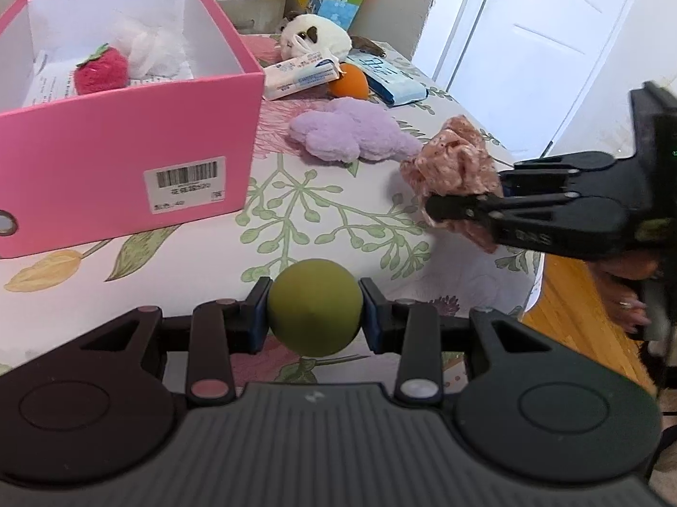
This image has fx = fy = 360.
If the robot picked up the green ball seen at 314,299, it would carry it to the red plush strawberry seen at 104,70 by moving it to the left in the frame.
To reach the pink box seen at 75,169, the lilac plush seen at 354,128 would have to move horizontally in the image, toward the left.
Considering only the image's vertical axis, the way the red plush strawberry seen at 104,70 lies from the pink box seen at 75,169 is up.
toward the lilac plush seen at 354,128, the camera-relative depth direction for the pink box seen at 75,169: farther
